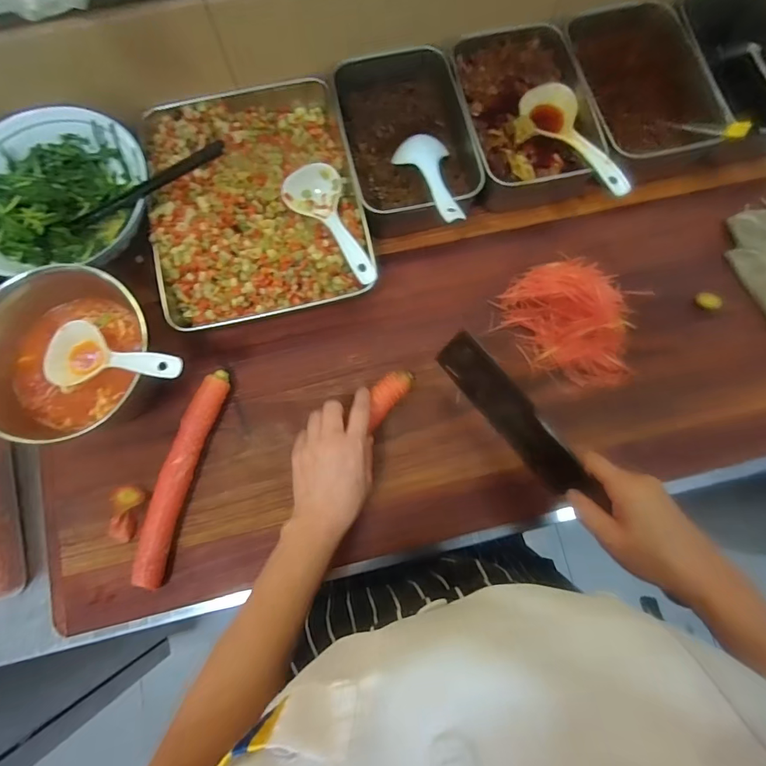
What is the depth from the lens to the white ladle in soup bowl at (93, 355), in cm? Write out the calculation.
Opposite edges: (42, 371), (182, 359)
Physical size across the line of sight ≈ 13.9 cm
Size in the image = sqrt((182 - 42)^2 + (371 - 359)^2) = 141 px
Focal length ≈ 450 px
Distance = focal length * physical size / size in the image = 450 * 13.9 / 141 = 44.4 cm
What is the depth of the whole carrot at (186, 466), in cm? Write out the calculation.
Opposite edges: (216, 370), (140, 588)
Physical size across the line of sight ≈ 24.6 cm
Size in the image = sqrt((216 - 140)^2 + (588 - 370)^2) = 231 px
Distance = focal length * physical size / size in the image = 450 * 24.6 / 231 = 47.9 cm
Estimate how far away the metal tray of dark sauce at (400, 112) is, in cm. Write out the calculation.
Opposite edges: (386, 52), (427, 208)
Physical size across the line of sight ≈ 19.8 cm
Size in the image = sqrt((427 - 386)^2 + (208 - 52)^2) = 161 px
Distance = focal length * physical size / size in the image = 450 * 19.8 / 161 = 55.3 cm
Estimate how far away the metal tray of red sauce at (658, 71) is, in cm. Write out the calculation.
Opposite edges: (620, 5), (680, 153)
Physical size across the line of sight ≈ 21.0 cm
Size in the image = sqrt((680 - 620)^2 + (153 - 5)^2) = 160 px
Distance = focal length * physical size / size in the image = 450 * 21.0 / 160 = 59.1 cm
